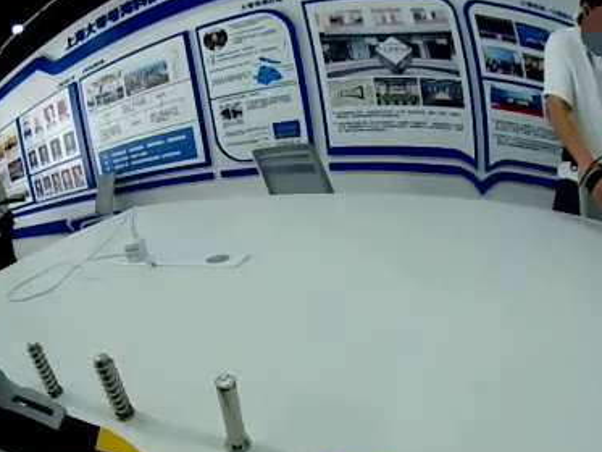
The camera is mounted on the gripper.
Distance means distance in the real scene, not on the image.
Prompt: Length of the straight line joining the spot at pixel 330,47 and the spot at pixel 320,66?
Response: 0.15 m

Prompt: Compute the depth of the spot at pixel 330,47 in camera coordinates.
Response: 1.95 m

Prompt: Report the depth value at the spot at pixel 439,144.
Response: 1.97 m

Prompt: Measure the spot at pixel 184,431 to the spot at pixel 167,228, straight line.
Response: 0.68 m

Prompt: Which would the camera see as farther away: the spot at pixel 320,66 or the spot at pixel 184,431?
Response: The spot at pixel 320,66

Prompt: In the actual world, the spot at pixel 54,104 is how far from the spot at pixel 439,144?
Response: 3.29 m

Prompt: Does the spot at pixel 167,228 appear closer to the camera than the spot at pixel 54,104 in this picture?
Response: Yep

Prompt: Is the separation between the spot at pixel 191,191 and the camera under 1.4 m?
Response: Nope

